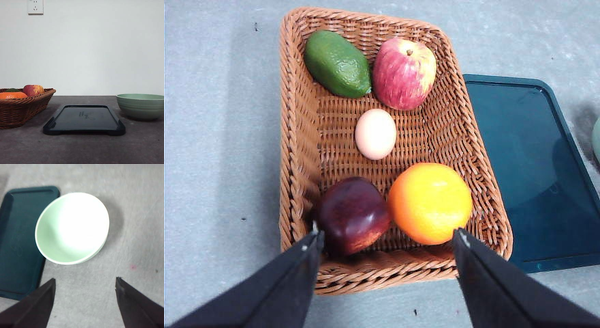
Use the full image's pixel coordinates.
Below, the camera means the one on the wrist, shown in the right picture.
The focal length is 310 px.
1. Find the real distance, not the image one, between the green fruit at [337, 62] and the basket at [301, 170]. Measure in m. Leave out the unit.
0.126
2. From this vantage point, how far off is the green fruit at [337, 62] (m)? Leave out the unit.
0.323
3. What's the camera depth reading for the egg at [375, 133] (m)? Leave out the unit.
0.310
4. Checking: how far is the egg at [375, 133] from the apple at [403, 73] (m)? Leave out the unit.
0.070
5. How far into the scene is point [527, 62], counting from the camera (m)? Leave out the unit.
0.503
